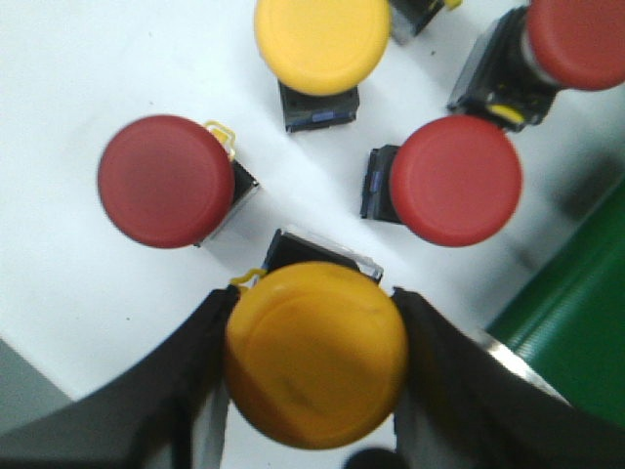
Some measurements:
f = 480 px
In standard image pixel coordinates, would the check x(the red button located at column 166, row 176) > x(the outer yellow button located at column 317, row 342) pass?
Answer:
no
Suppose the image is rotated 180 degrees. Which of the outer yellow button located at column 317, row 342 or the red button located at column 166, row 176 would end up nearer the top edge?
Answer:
the outer yellow button
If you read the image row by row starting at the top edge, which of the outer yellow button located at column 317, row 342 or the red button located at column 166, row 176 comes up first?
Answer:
the red button
